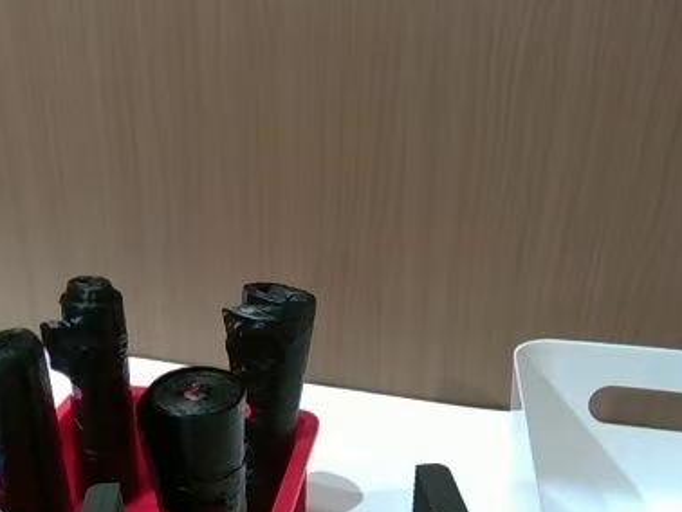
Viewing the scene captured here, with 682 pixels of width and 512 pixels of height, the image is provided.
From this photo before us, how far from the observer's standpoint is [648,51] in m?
0.522

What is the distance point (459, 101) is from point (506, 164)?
0.199ft

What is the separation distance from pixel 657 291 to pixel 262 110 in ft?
1.116

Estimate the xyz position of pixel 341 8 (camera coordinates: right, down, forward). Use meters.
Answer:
(0.000, -0.189, 0.549)

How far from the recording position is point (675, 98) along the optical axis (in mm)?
529

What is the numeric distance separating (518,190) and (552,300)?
0.096 m

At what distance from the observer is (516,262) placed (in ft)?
1.933

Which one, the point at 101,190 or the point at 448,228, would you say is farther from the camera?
the point at 101,190

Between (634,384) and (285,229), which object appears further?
(285,229)

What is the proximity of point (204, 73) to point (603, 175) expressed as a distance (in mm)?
322

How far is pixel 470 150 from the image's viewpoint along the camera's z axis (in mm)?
567

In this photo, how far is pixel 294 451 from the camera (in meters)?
0.440

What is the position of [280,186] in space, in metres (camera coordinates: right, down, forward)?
(-0.052, -0.059, 0.606)

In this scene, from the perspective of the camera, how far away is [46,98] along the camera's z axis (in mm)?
621

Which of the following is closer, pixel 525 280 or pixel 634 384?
pixel 634 384

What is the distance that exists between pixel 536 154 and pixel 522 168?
0.015 metres

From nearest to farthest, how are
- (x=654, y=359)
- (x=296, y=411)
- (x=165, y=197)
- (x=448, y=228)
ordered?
(x=296, y=411), (x=654, y=359), (x=448, y=228), (x=165, y=197)

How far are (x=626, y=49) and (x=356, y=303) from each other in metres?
0.282

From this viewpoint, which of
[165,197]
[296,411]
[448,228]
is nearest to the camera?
[296,411]

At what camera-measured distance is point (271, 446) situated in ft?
1.444

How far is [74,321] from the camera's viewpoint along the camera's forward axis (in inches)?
16.87

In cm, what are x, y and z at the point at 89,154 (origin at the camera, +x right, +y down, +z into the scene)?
(-23.0, -9.4, 63.1)

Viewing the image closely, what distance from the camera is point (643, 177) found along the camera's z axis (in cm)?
55.0
